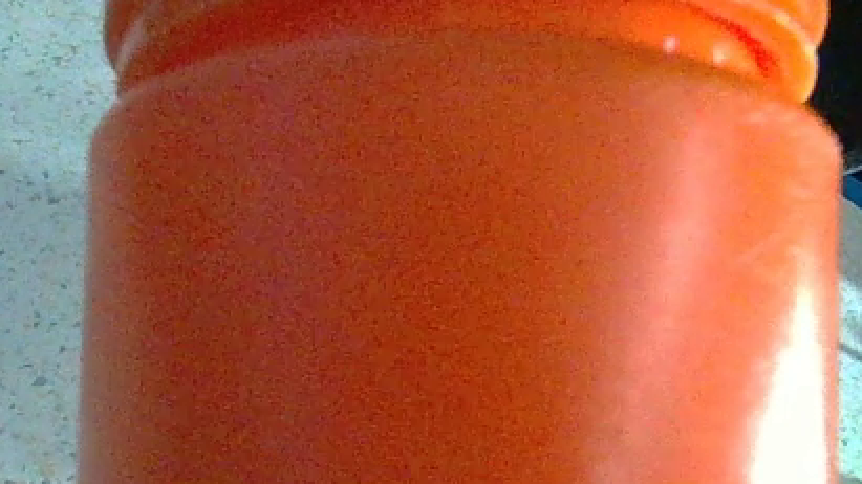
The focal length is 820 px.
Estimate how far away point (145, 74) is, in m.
0.06
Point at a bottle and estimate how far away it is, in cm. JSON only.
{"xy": [460, 411], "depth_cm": 4.6}
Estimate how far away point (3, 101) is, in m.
0.34
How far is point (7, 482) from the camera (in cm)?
24.3
